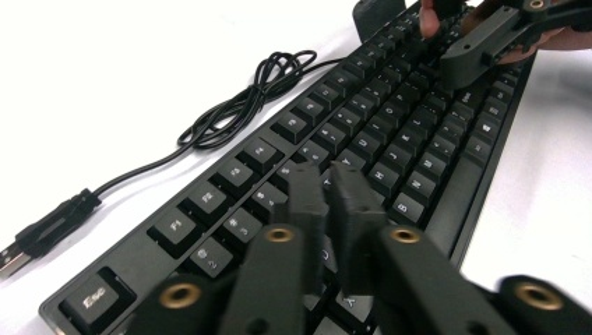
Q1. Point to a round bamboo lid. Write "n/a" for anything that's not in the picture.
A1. n/a

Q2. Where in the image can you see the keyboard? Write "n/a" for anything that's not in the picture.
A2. (363, 133)

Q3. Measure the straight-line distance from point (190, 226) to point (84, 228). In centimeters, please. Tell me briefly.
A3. The distance separating point (190, 226) and point (84, 228) is roughly 6.0 centimetres.

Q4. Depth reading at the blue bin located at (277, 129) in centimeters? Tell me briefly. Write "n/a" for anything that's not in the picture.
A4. n/a

